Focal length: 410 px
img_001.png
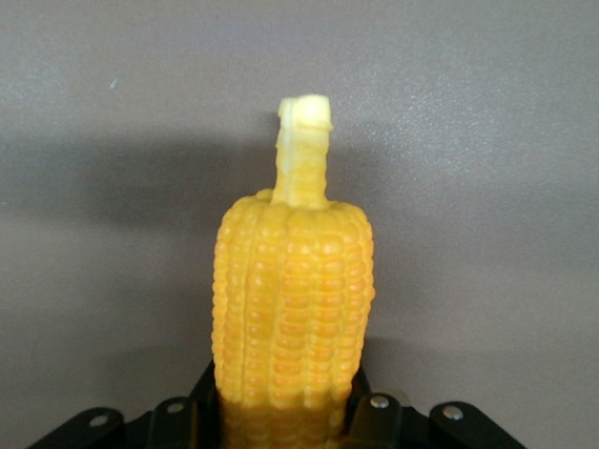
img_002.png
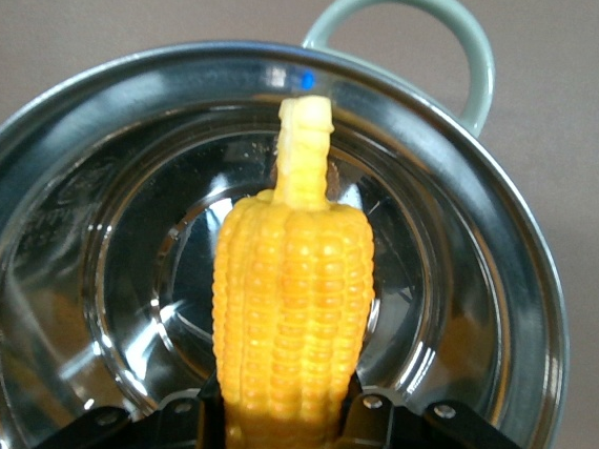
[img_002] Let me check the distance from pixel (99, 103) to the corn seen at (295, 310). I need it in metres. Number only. 0.091
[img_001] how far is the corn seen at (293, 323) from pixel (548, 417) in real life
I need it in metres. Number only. 0.120
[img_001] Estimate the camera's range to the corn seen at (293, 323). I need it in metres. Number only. 0.111
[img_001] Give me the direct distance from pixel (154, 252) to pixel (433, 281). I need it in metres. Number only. 0.103
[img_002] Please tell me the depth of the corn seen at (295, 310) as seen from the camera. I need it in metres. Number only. 0.111
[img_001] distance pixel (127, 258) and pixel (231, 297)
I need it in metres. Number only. 0.058
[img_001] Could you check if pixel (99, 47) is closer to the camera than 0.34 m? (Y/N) Y
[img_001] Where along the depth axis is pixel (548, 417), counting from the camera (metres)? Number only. 0.156
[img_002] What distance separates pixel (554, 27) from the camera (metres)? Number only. 0.243
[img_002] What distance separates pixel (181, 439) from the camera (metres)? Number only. 0.096
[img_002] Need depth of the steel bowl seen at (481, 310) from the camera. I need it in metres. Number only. 0.173
